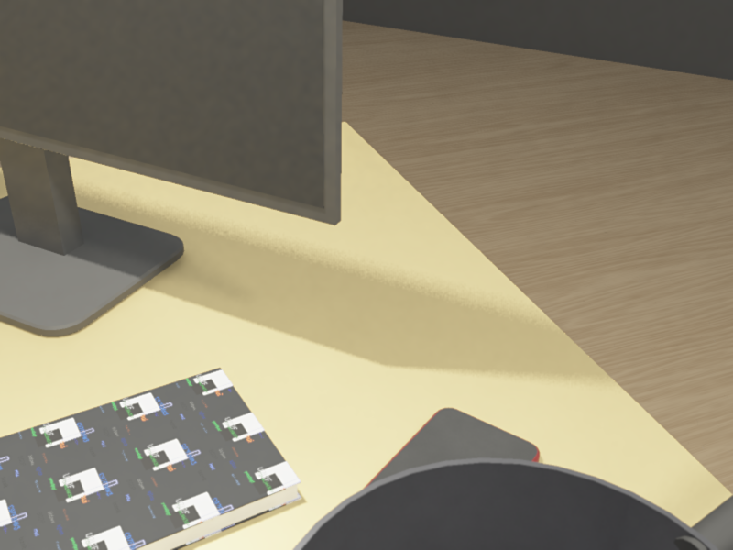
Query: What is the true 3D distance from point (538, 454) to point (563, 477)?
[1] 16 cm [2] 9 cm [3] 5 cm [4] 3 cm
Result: 1
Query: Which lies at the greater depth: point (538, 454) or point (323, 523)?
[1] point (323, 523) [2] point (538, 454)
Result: 2
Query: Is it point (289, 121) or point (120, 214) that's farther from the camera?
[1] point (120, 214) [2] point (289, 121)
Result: 1
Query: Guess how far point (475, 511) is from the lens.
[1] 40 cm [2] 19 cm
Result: 1
